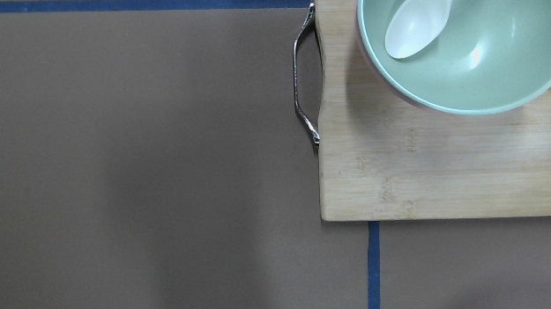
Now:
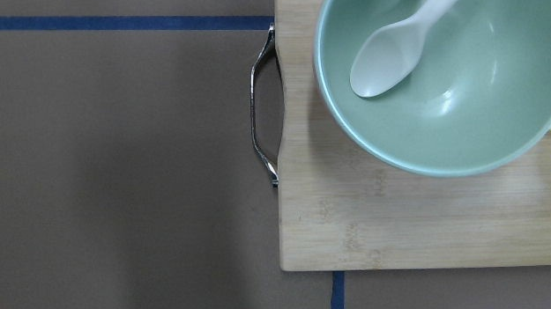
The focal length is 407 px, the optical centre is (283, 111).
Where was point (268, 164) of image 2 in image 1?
[310, 124]
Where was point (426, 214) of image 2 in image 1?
[454, 168]
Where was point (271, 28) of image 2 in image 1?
[312, 5]
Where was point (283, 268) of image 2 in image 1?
[325, 218]
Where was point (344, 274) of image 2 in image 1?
[379, 225]
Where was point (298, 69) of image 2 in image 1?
[336, 40]
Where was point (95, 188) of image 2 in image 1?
[155, 150]
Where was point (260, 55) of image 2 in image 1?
[301, 29]
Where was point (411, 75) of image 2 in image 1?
[438, 38]
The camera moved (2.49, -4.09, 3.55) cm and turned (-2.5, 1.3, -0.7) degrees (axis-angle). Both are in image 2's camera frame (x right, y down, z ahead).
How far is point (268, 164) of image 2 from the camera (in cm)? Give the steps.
In image 1: (310, 124)
Lens distortion: small
Without the rotation = (310, 124) rotated by (2.5, -1.3, 0.7) degrees = (301, 107)
Shift in y = 107 - 164 = -57 px
Pixels from centre = 107 - 111 = -4 px
Depth = (focal length · move down - pixels from centre · move ahead) / shift = (407 · (-4.09) - (-4) · 3.55) / (-57) = (-1664.63 - (-14.2)) / (-57) = -1650.43 / (-57) = 29.0 cm
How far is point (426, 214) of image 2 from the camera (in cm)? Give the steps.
In image 1: (454, 168)
Lens distortion: small
Without the rotation = (454, 168) rotated by (2.5, -1.3, 0.7) degrees = (442, 152)
Shift in y = 152 - 214 = -62 px
Pixels from centre = 152 - 111 = 41 px
Depth = (focal length · move down - pixels from centre · move ahead) / shift = (407 · (-4.09) - 41 · 3.55) / (-62) = (-1664.63 - 145.55) / (-62) = -1810.18 / (-62) = 29.2 cm
